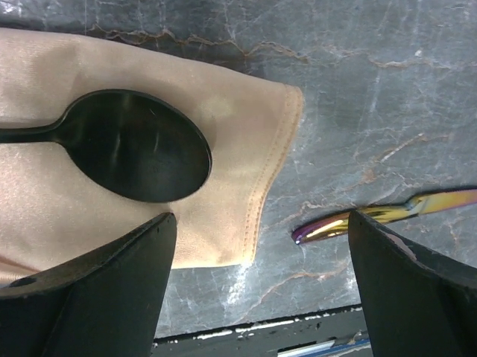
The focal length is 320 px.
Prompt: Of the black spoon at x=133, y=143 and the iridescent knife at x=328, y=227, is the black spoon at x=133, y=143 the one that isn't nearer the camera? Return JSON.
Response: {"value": "no"}

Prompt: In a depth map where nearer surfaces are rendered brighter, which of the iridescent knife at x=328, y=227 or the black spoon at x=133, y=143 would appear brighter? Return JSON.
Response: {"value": "the black spoon"}

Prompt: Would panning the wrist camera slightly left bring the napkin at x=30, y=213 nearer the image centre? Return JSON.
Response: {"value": "yes"}

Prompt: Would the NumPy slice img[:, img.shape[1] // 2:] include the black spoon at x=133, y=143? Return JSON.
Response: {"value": "no"}

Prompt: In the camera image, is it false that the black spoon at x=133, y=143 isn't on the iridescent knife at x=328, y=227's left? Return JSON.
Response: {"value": "yes"}

